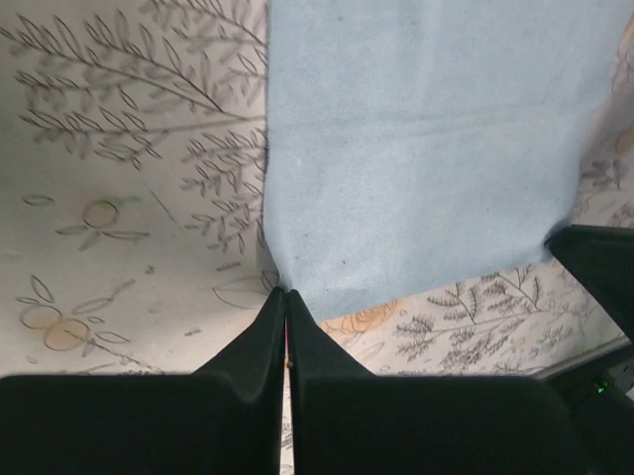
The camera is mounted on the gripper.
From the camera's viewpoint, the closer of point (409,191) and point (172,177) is point (172,177).
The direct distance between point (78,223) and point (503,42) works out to 0.138 metres.
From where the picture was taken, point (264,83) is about 0.110 metres away.
